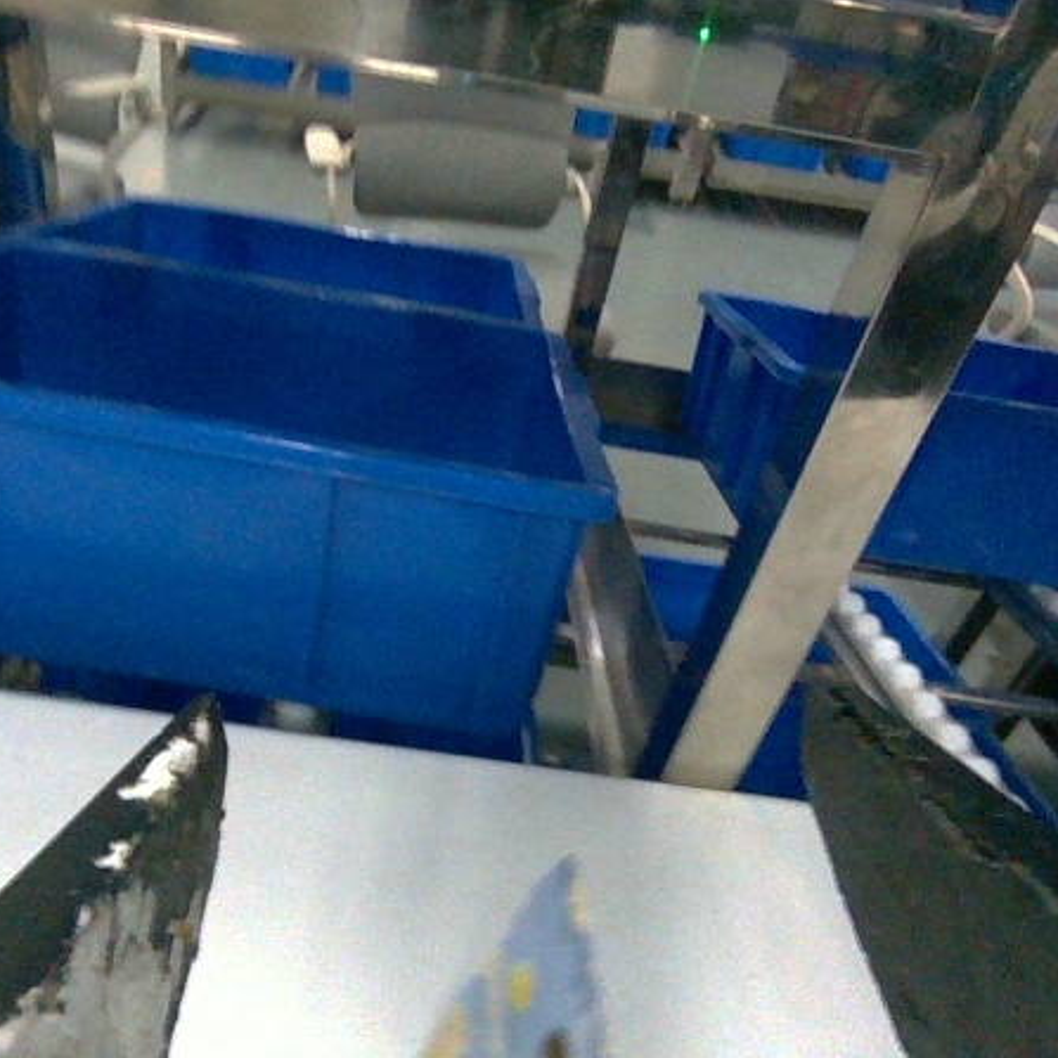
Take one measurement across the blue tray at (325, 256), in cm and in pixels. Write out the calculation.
Actual size ≈ 46.4 cm
Edge pixels: (87, 215), (539, 294)
Size in the image = √((539 − 87)² + (294 − 215)²) = 459 px
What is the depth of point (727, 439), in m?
0.909
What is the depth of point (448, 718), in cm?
54.7
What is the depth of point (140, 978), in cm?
7.7
